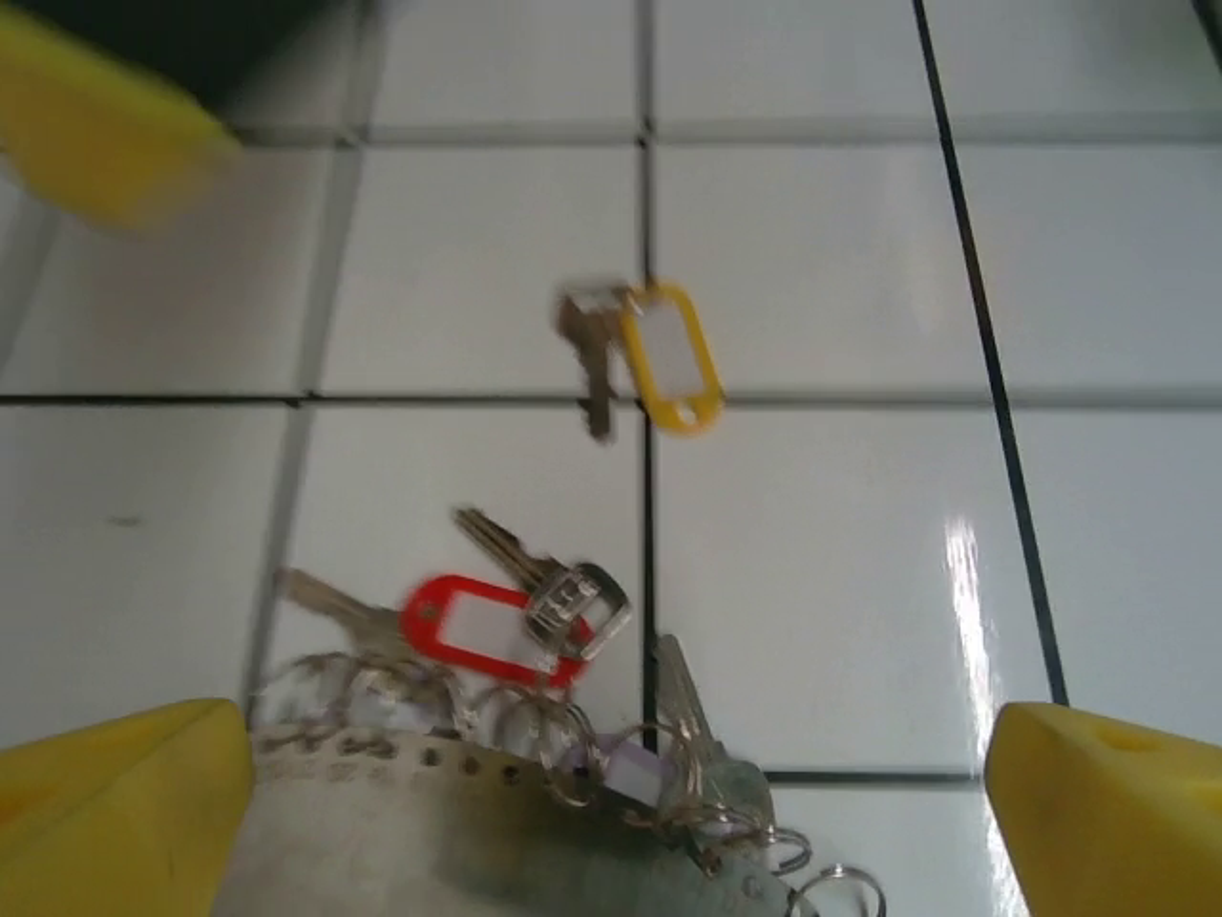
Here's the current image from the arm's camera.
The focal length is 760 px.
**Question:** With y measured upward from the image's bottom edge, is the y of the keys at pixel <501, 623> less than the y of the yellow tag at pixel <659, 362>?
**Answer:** yes

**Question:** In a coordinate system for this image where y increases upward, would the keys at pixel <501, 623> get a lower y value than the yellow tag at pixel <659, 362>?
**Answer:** yes

